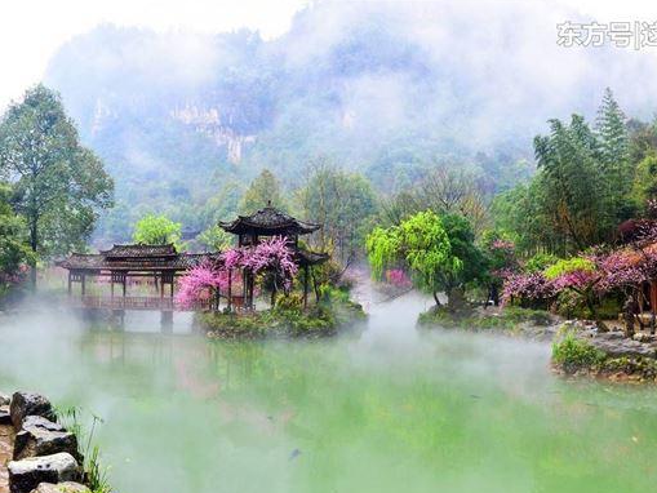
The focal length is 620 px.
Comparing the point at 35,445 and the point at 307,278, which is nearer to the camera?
the point at 35,445

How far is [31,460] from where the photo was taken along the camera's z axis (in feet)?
13.4

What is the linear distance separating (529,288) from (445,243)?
2.91 m

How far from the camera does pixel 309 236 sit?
1332 inches

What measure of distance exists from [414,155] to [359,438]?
2228 inches

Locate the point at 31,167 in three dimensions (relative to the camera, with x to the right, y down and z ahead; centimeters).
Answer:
(-1223, -327, 2528)

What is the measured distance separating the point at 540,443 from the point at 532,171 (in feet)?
163

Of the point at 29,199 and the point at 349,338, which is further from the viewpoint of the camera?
the point at 29,199

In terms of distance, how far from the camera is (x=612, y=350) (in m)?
10.8

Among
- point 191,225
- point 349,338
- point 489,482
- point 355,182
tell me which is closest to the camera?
point 489,482

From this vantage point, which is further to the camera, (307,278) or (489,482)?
(307,278)

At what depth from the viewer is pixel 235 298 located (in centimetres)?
1950

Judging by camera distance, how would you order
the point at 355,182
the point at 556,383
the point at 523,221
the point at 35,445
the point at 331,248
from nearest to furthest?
the point at 35,445 < the point at 556,383 < the point at 523,221 < the point at 331,248 < the point at 355,182

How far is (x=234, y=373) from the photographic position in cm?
1157

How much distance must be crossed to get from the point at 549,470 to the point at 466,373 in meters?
5.45

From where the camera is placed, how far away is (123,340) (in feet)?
55.2

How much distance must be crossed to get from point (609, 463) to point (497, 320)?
11.2 m

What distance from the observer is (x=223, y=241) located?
32743 millimetres

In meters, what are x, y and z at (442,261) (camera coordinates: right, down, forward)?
(3.40, 0.45, 18.45)

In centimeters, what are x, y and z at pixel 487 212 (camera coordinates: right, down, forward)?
(806, -174, 3131)

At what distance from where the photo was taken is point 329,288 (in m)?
22.3

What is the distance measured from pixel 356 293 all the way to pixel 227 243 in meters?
7.43

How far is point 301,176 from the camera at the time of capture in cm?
6078
